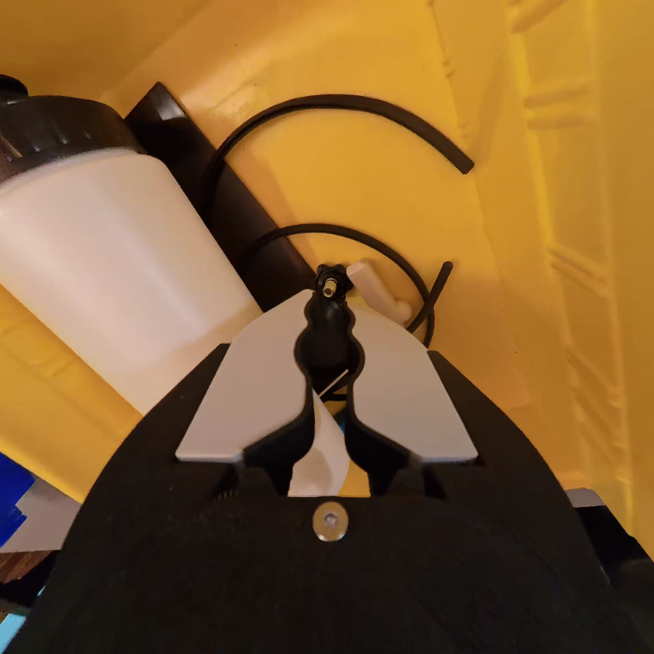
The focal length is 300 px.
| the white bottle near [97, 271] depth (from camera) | 0.10 m. |
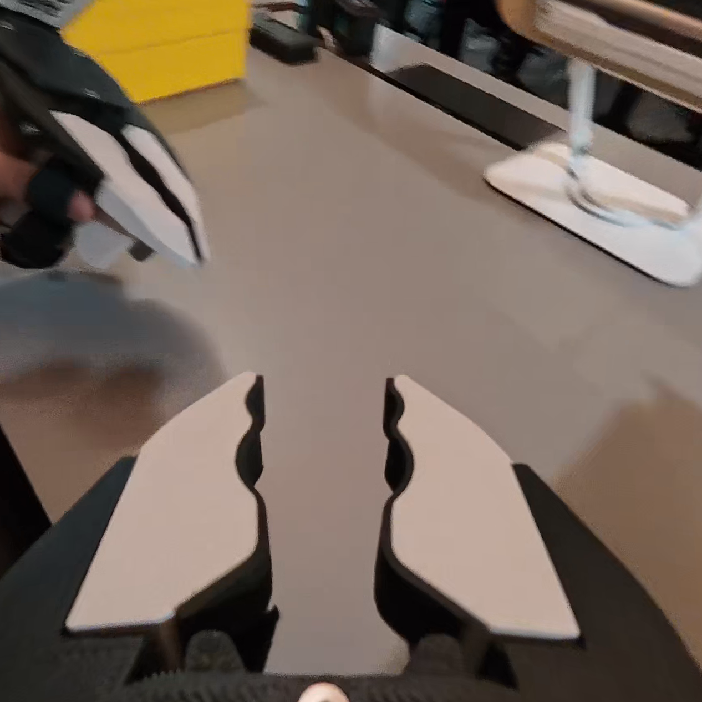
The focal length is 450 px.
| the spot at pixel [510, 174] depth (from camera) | 0.52 m. |
